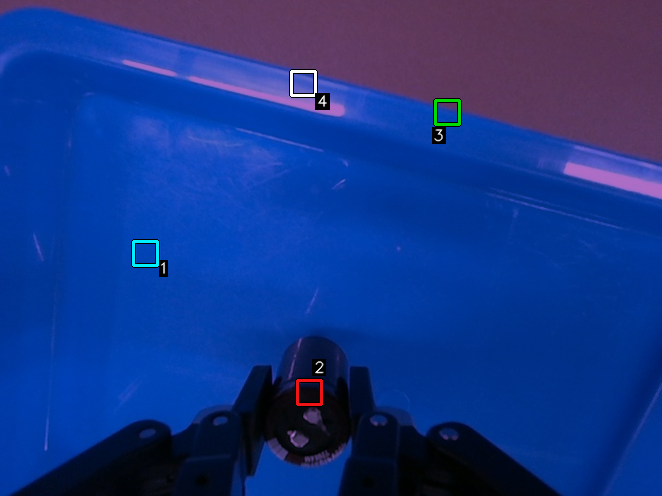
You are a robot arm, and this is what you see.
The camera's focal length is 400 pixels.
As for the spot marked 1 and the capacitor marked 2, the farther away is the spot marked 1.
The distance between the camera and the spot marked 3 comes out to 13.4cm.
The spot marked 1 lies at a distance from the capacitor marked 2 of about 10.4cm.
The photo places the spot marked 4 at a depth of 13.6cm.
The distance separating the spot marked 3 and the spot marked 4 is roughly 5.0cm.
